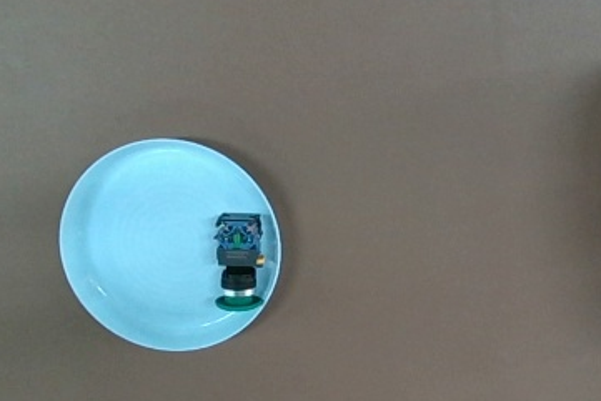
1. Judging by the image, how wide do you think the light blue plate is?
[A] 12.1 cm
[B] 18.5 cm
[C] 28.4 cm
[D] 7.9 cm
B
